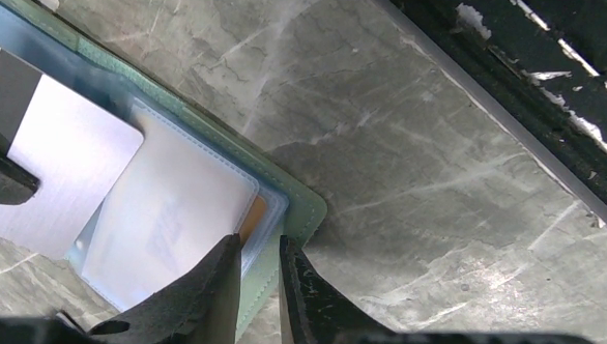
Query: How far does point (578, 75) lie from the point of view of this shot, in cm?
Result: ~10.4 centimeters
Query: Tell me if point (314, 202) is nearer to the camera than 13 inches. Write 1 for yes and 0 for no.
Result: 1
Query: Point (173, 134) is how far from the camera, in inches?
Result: ~5.9 inches
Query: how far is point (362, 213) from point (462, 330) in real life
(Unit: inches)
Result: ~1.9 inches
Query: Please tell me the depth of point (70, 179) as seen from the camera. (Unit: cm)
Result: ~16.0 centimeters
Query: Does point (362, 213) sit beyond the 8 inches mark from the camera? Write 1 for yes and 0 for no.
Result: 0
